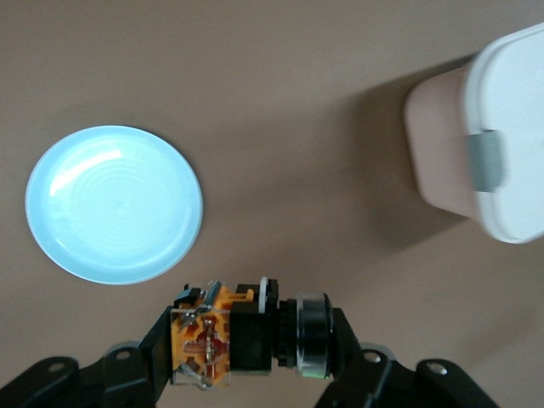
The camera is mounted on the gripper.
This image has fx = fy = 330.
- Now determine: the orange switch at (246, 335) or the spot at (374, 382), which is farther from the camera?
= orange switch at (246, 335)
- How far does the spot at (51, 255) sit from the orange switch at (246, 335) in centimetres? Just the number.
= 34.1
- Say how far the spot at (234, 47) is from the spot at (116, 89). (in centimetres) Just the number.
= 14.9
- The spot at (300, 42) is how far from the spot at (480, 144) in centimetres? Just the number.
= 25.0
